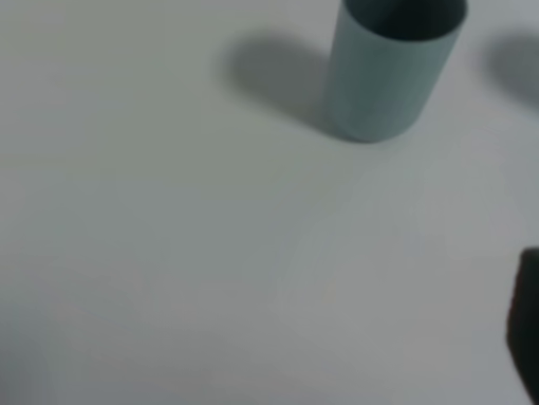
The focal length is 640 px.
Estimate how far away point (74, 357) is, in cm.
33.7
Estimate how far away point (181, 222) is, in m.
0.39
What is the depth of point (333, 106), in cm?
40.9
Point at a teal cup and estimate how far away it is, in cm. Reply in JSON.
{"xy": [396, 44], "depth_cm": 33.9}
